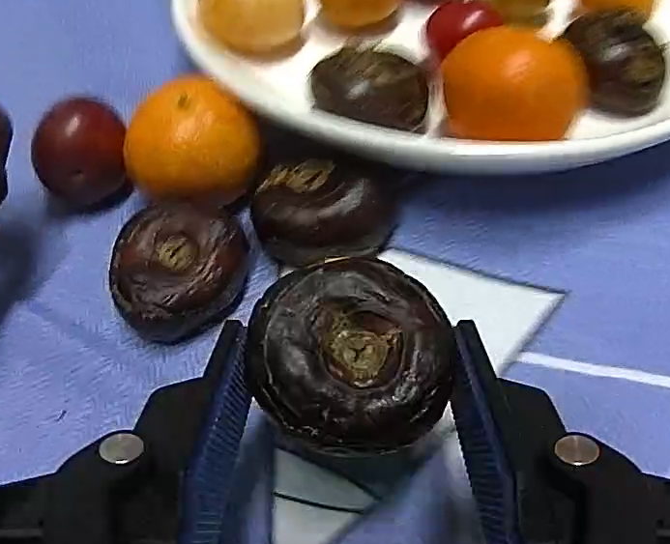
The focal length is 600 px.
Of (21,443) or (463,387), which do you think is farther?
(21,443)

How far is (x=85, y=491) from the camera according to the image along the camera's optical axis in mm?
72

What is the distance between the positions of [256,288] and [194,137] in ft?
0.16

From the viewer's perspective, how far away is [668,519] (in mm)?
71

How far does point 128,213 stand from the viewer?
20.2 cm

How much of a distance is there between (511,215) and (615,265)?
1.45 inches

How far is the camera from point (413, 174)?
0.640 feet

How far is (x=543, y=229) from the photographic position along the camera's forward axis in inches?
7.03

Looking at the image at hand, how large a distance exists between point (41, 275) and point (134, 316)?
0.187ft

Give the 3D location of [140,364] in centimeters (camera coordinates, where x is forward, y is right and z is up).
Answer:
(16.9, -5.7, -2.9)

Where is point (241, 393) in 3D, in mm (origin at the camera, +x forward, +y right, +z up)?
(116, -18, -24)

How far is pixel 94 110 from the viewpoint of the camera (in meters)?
0.19

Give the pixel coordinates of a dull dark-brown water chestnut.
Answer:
[351,351]

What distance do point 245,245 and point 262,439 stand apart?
0.06m

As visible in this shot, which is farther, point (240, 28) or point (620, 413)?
point (240, 28)

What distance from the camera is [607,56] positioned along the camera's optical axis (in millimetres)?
175

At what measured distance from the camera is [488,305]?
0.550ft

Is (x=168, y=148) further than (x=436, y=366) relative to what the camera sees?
Yes
